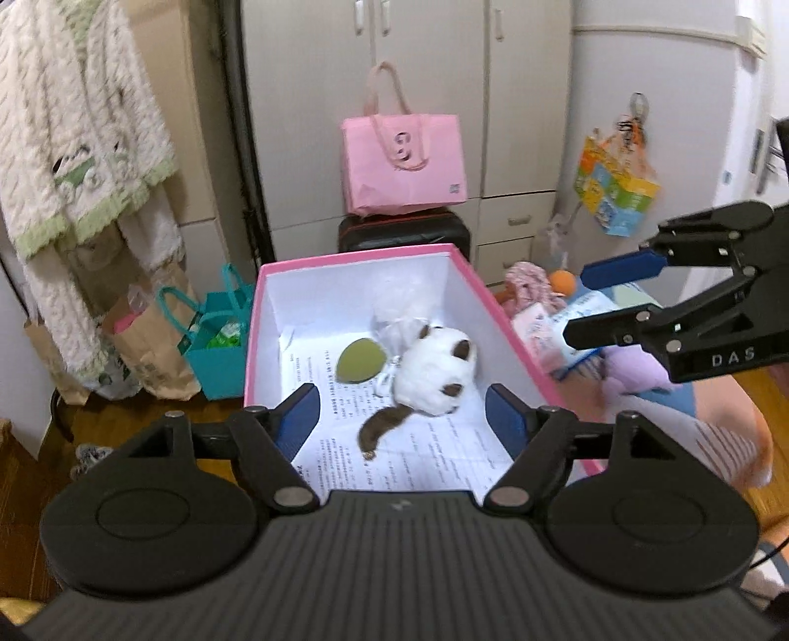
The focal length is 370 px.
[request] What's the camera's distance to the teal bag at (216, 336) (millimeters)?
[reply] I'd estimate 966 millimeters.
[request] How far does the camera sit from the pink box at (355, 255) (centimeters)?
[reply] I'd estimate 37.7 centimeters.
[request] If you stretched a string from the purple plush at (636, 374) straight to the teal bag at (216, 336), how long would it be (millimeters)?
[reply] Roughly 1003 millimeters in a straight line.
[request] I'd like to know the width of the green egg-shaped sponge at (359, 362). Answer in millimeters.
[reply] 52 millimeters or so.
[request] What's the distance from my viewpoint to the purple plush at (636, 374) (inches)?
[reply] It's 13.3 inches away.
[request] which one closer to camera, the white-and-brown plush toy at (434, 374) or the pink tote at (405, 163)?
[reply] Going with the white-and-brown plush toy.
